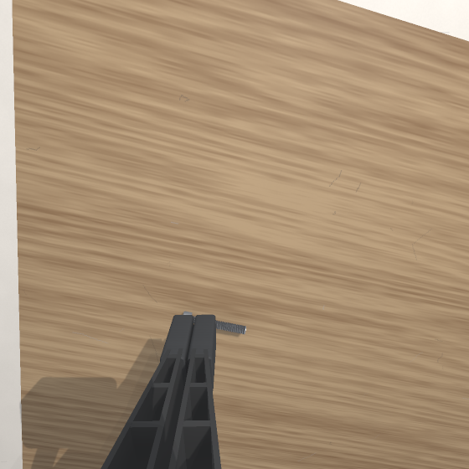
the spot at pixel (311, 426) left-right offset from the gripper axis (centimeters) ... 9 to the right
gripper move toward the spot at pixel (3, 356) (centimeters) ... 15 to the left, then 6 down, then 4 forward
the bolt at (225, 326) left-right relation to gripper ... right
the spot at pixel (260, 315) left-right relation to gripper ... right
